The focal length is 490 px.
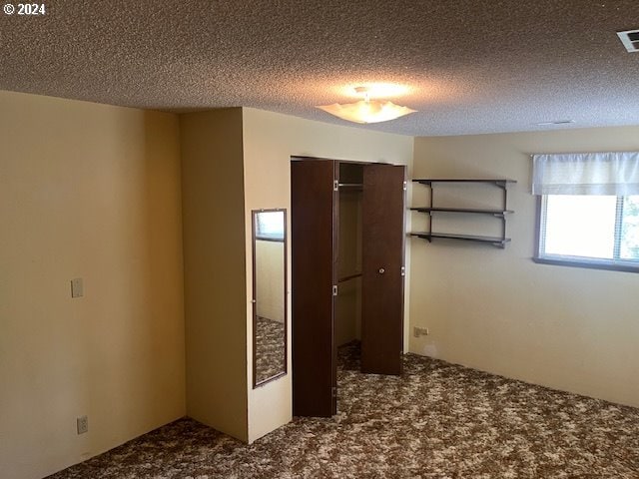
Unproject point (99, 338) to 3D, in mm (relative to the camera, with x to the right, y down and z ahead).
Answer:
(-1468, 663, 3266)

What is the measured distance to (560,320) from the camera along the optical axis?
4.41 meters

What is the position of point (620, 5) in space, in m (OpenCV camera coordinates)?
(0.83, -0.65, 1.35)

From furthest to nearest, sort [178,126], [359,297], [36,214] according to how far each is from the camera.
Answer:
[359,297], [178,126], [36,214]

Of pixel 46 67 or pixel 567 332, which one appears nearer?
pixel 46 67

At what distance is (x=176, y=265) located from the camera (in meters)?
3.72

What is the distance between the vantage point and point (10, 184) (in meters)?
2.79

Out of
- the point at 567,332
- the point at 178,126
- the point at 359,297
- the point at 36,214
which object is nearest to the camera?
the point at 36,214

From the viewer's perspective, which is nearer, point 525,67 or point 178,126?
point 525,67

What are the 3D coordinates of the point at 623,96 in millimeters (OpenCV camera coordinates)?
(1693, -798, 2727)

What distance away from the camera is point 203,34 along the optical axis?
5.40 feet

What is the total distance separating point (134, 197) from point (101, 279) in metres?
0.61

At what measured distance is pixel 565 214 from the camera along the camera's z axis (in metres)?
4.38

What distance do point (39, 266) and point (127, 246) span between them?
1.92 feet

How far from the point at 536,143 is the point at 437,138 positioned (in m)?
0.99

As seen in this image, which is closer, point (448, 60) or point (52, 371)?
point (448, 60)

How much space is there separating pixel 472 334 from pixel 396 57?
12.0ft

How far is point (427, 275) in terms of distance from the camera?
17.2ft

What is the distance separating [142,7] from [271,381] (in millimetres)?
2814

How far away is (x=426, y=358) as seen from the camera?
206 inches

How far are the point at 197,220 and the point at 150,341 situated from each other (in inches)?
37.6

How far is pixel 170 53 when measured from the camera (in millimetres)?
1890

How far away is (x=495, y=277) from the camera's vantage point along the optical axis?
4742mm
